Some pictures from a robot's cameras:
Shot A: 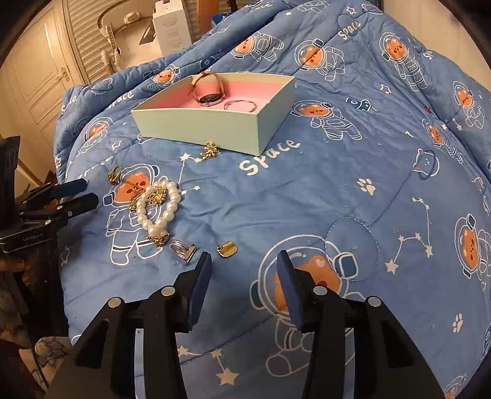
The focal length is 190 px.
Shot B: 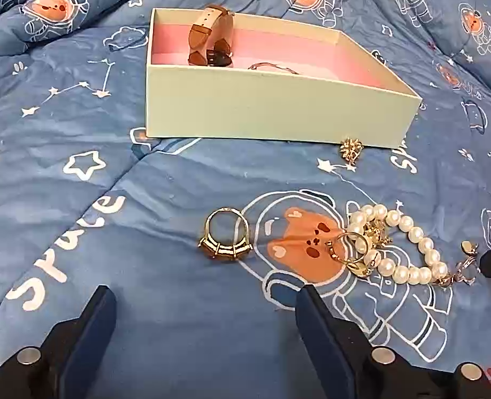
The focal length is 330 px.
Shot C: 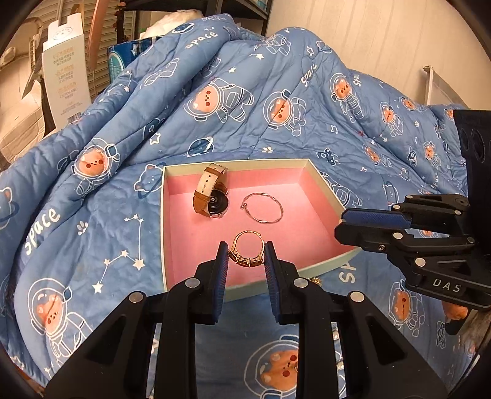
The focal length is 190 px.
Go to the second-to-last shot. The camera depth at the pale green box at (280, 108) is 20.1 centimetres.
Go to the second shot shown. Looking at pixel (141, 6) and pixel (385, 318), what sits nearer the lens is pixel (385, 318).
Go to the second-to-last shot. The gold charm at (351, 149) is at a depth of 22.8 centimetres.
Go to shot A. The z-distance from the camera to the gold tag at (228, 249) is 13.7 centimetres.
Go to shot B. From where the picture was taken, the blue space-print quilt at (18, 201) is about 13.1 centimetres away.
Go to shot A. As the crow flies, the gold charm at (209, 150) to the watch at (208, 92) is 18.7 centimetres.
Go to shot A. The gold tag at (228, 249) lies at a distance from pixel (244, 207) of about 3.9 centimetres.
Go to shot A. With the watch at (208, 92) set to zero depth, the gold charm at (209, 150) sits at -10.3 centimetres.
